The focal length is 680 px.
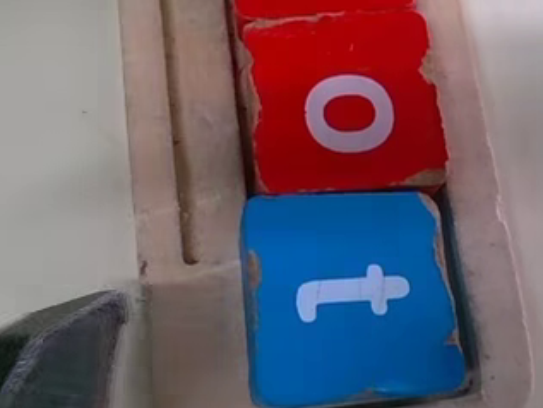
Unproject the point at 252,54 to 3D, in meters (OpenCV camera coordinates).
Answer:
(-0.003, -0.024, 0.110)

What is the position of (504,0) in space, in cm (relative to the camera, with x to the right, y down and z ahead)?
(4.3, -3.7, 12.5)

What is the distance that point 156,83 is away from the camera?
0.12 meters

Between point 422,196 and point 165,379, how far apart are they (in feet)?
0.16

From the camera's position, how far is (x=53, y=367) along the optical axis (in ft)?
0.25

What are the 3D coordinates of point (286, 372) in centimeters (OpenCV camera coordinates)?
(0.2, 2.4, 9.3)

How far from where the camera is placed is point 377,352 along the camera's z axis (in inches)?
3.69

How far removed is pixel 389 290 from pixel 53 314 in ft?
0.15

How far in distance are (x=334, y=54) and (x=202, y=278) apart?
0.04 meters

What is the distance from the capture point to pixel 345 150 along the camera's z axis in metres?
0.10

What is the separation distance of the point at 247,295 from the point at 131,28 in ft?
0.18

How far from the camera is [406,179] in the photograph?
0.10 metres

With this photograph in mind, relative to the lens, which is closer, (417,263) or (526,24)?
(417,263)

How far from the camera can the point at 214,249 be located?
0.11m

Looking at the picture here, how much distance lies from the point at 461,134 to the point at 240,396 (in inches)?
2.21

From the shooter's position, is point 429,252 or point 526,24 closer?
point 429,252

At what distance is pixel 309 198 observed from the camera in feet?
0.33

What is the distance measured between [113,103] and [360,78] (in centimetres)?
4.4

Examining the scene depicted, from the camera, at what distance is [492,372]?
101mm

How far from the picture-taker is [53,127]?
12.1 cm
